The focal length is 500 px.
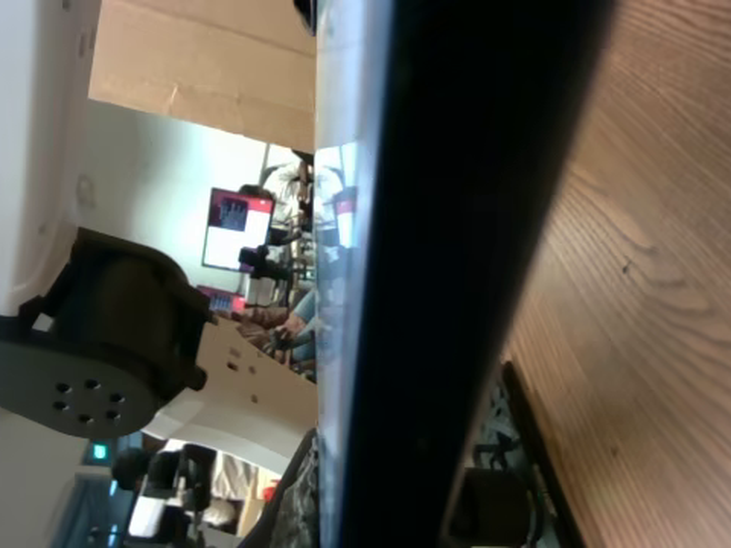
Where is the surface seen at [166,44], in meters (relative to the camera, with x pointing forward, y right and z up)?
(0.724, -0.295, 0.340)

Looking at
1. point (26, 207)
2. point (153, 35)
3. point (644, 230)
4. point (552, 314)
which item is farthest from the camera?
point (153, 35)

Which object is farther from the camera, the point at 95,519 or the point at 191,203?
the point at 95,519

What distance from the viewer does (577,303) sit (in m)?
0.453

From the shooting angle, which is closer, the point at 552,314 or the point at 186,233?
the point at 552,314

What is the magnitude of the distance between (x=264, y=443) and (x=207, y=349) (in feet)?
0.223

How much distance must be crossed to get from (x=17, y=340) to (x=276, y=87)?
635mm

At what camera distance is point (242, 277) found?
2.697 metres

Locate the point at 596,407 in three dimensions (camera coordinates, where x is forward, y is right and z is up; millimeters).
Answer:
(409, 191, -111)

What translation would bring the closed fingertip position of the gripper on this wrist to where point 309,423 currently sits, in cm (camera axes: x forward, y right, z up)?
(22.8, -3.6, -6.4)

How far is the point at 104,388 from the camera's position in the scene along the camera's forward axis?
0.748 feet

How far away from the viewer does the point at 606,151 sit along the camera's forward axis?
1.492ft

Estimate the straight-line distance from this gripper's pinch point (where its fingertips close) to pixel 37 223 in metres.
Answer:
0.178

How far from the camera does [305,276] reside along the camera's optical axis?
2.537 meters

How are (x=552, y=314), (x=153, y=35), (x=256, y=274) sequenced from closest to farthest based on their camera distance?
(x=552, y=314) < (x=153, y=35) < (x=256, y=274)

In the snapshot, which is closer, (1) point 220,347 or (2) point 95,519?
(1) point 220,347

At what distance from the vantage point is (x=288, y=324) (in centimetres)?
216.9

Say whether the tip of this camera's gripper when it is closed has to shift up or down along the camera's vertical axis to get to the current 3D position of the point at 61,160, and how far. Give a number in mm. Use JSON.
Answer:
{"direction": "up", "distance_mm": 81}

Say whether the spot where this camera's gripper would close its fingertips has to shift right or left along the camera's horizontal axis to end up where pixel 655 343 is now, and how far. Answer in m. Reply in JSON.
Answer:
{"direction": "right", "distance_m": 0.215}

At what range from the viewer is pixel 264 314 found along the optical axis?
2366 mm

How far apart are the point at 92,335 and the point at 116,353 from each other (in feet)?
0.048

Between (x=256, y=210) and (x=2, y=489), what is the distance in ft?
11.199

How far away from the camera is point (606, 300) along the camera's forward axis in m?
0.420

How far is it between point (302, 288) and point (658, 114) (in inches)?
84.58

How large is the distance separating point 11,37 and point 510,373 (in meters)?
0.504

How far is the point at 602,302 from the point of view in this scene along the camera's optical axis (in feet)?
1.389

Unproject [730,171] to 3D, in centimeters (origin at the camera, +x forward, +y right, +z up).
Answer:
(33.2, 24.7, 7.0)
